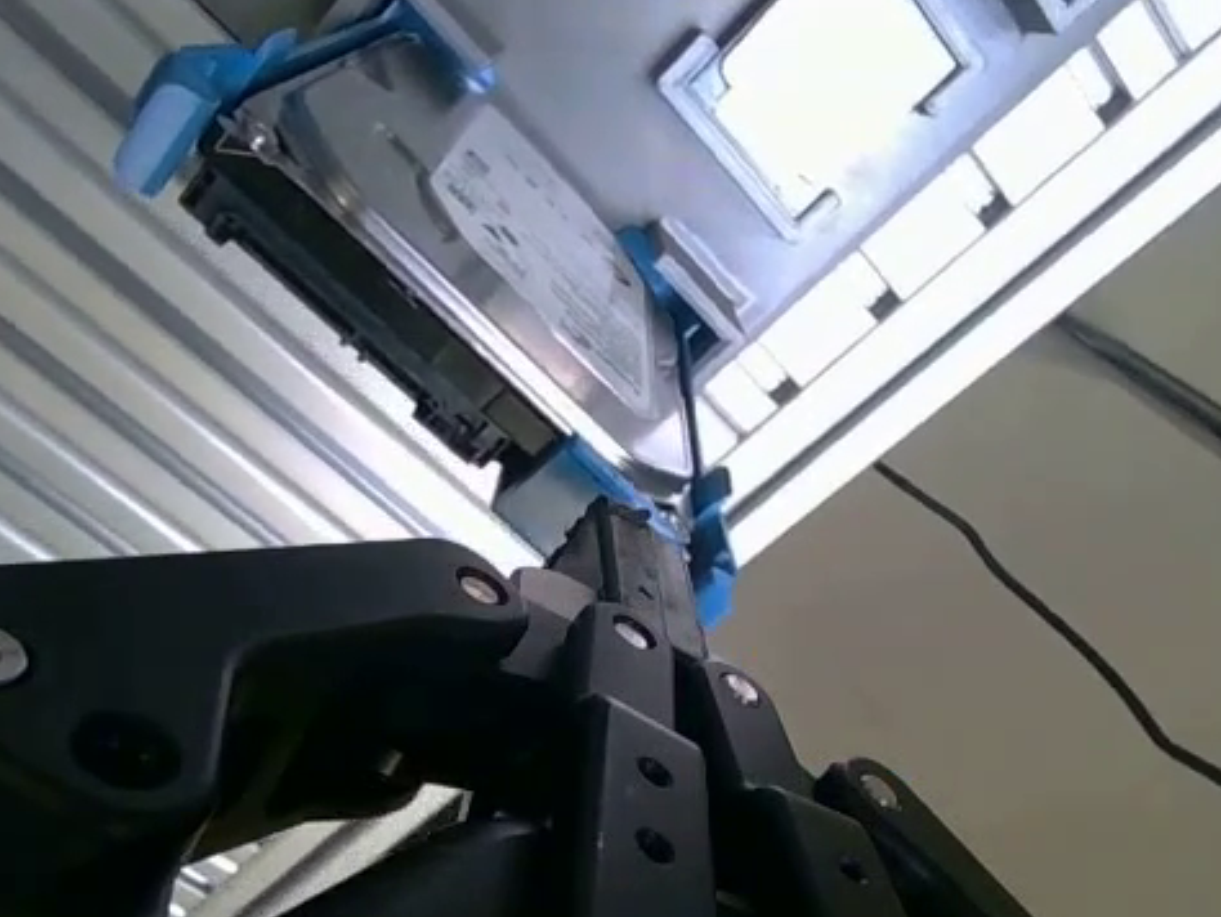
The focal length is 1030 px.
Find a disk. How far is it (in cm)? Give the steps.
Pixel: (452, 217)
Endpoints: (309, 75), (641, 475)
Size in pixels = √((641 - 309)² + (475 - 75)²) = 520 px
True size ≈ 8.8 cm
Distance from the camera = focal length · true size / size in pixels = 1030 · 8.8 / 520 = 17.4 cm
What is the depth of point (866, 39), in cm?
25.9
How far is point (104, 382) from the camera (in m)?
0.327
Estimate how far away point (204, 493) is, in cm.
34.9
